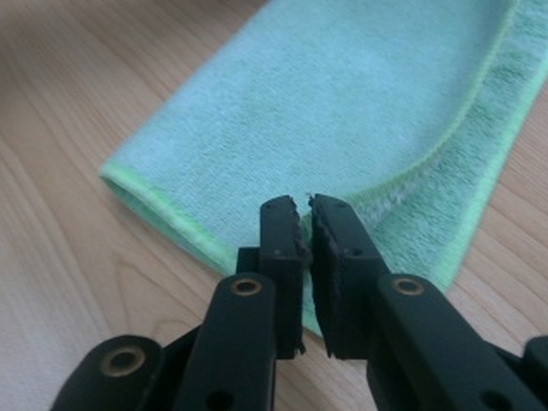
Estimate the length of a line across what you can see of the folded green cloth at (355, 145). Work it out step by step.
Actual size ~ 16.7 cm
Edges: (122, 145), (512, 145)
Size in the image = 512 - 122 = 390 px
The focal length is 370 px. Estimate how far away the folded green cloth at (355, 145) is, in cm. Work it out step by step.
Distance = focal length * actual size / size in the image = 370 * 16.7 / 390 = 15.8 cm
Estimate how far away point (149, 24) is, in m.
0.200
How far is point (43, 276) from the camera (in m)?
0.140
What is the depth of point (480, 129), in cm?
15.9
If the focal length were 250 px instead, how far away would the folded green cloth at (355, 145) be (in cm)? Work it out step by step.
Distance = focal length * actual size / size in the image = 250 * 16.7 / 390 = 10.7 cm
